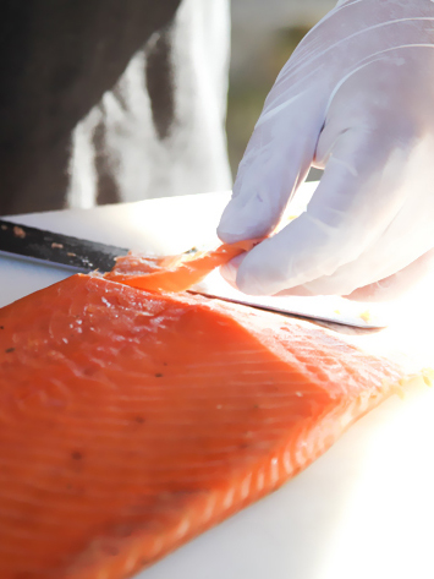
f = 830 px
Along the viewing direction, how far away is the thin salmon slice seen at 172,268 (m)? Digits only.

0.319

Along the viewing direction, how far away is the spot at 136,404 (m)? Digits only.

0.266

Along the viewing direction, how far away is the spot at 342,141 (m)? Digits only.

0.277

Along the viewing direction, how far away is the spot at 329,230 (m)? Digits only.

0.278

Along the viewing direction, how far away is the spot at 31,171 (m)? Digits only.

0.418

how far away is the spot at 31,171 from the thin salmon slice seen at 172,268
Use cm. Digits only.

13.6

